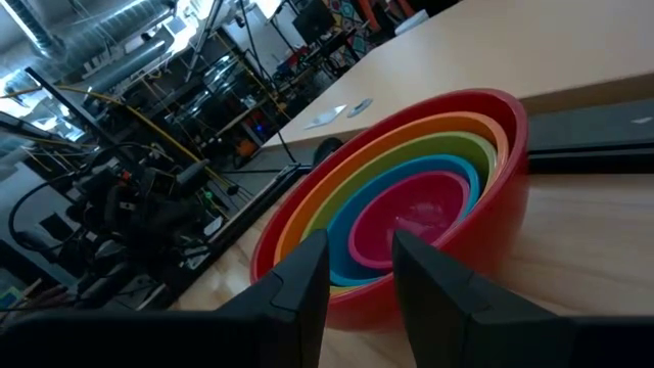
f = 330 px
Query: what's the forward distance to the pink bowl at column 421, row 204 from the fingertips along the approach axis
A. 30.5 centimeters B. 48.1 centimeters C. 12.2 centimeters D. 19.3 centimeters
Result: D.
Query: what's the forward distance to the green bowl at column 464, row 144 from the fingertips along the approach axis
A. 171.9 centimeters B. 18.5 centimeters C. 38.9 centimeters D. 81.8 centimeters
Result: B.
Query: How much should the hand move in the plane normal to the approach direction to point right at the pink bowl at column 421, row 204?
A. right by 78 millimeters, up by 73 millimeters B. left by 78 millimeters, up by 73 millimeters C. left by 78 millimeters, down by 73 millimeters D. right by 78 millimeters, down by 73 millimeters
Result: D.
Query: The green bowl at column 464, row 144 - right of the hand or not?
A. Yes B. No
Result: A.
